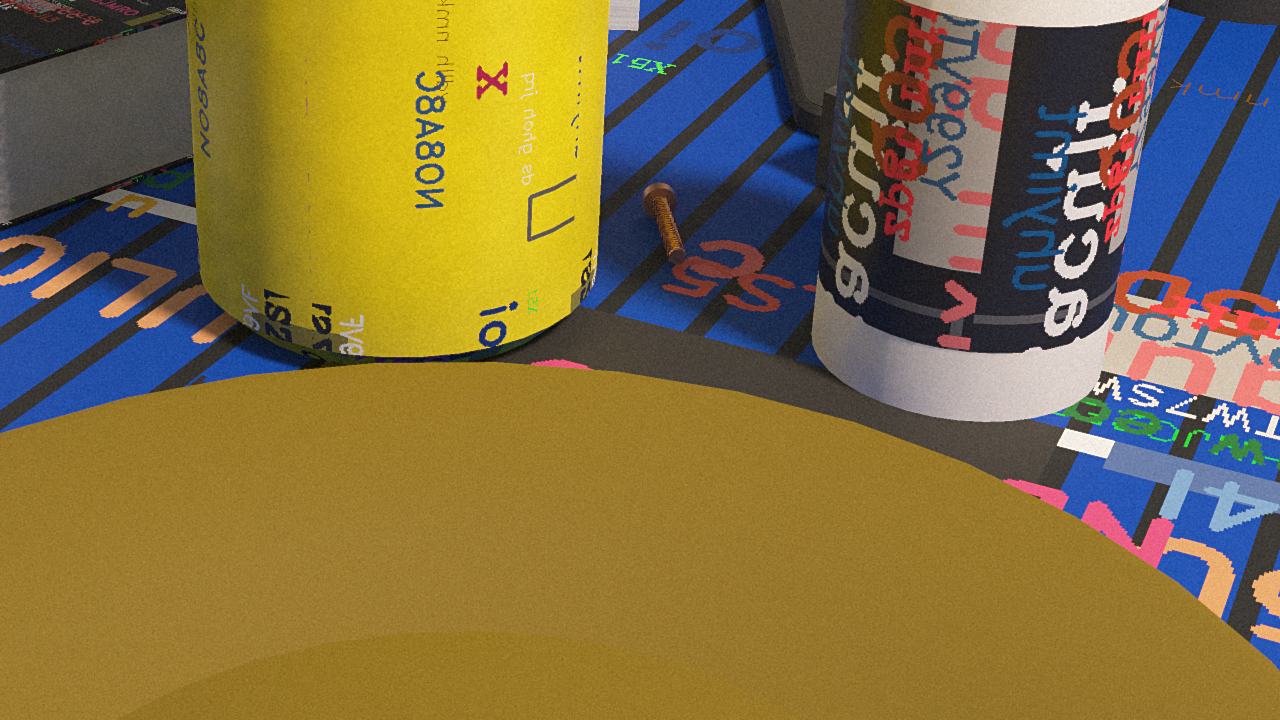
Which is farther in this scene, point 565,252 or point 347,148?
point 565,252

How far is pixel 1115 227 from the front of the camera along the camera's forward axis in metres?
0.41

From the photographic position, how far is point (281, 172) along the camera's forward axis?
1.307 feet

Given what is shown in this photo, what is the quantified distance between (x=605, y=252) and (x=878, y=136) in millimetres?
90

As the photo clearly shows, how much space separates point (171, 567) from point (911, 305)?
14.8 centimetres

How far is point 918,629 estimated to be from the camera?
0.34 m

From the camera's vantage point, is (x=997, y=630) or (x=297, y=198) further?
(x=297, y=198)

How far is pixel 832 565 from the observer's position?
1.136 feet

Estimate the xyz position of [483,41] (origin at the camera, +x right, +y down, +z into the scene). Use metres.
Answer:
(-0.028, -0.057, 0.386)

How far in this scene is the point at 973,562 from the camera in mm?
341

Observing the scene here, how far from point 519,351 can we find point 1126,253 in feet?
0.47

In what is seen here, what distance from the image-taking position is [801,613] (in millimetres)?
341

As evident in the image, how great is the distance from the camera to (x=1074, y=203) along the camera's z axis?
1.298ft

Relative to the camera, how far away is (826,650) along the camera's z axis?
335 millimetres

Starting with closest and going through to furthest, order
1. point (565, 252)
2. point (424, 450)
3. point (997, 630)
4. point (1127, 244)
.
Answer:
point (997, 630)
point (424, 450)
point (565, 252)
point (1127, 244)

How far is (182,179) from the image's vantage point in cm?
49.1

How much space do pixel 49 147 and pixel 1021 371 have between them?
0.698ft

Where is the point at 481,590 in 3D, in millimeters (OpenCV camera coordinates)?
(-25, 37, 347)

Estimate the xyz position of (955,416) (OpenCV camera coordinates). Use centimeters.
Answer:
(6.0, 1.1, 41.5)

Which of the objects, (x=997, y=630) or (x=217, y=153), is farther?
(x=217, y=153)

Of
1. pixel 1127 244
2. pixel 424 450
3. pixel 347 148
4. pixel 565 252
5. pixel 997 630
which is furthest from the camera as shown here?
pixel 1127 244

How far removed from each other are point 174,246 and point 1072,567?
216 millimetres

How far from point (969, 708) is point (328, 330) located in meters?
0.15
